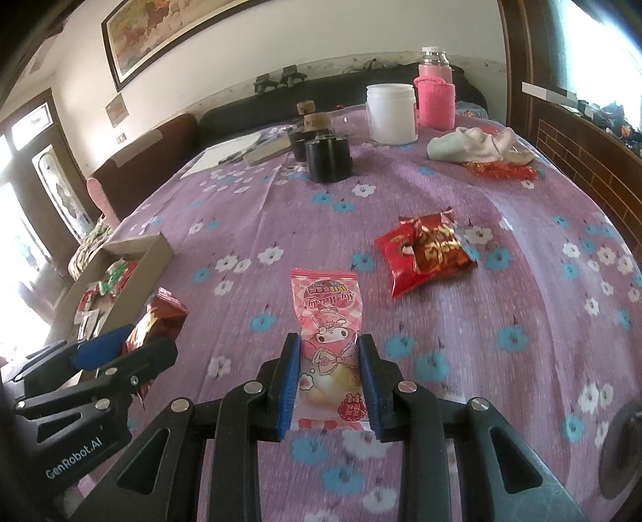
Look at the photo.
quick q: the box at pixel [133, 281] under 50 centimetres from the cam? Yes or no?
Yes
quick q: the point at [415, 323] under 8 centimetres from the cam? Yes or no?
No
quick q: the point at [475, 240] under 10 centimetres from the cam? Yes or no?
No
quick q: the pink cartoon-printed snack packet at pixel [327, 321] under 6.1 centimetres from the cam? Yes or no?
No
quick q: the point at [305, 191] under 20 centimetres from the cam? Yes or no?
No
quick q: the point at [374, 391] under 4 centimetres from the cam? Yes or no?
No
